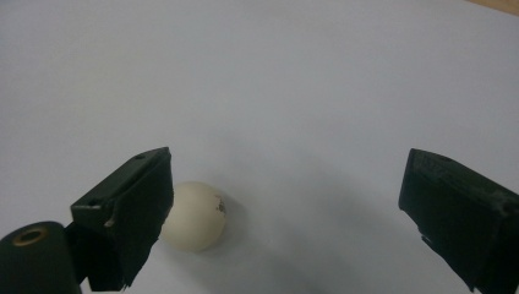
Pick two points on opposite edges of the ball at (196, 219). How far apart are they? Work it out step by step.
Physical size ≈ 3.8 cm
Edge pixels: (187, 250), (207, 185)
Size in pixels = sqrt((207 - 187)^2 + (250 - 185)^2) = 68 px
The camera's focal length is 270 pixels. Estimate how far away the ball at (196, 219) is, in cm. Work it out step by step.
Distance = focal length * physical size / size in pixels = 270 * 3.8 / 68 = 15.1 cm
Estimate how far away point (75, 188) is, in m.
0.188
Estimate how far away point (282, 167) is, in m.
0.200
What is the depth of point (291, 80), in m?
0.247
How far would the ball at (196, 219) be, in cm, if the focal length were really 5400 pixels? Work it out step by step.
Distance = focal length * physical size / size in pixels = 5400 * 3.8 / 68 = 301.8 cm
